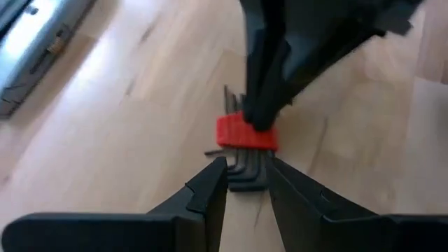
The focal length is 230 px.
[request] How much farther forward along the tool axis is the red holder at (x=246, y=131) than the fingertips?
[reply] About 1.1 inches along the axis.
